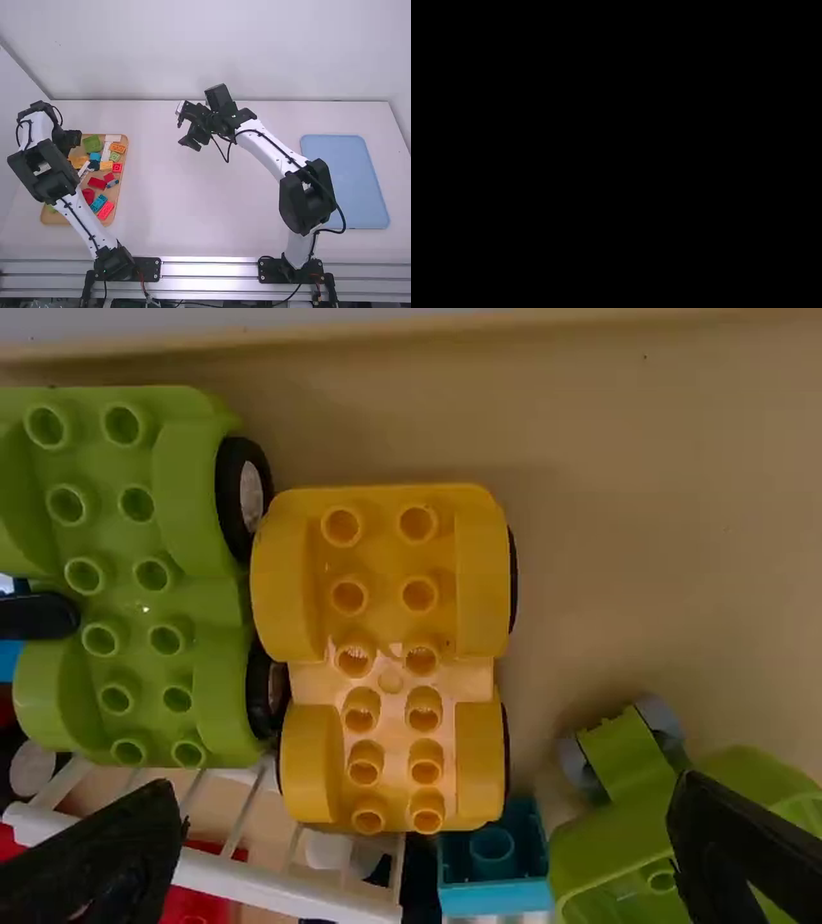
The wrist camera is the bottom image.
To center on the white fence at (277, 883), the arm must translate left.
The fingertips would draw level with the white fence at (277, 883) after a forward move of 0.012m.
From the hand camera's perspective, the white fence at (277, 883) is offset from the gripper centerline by 0.041m down.
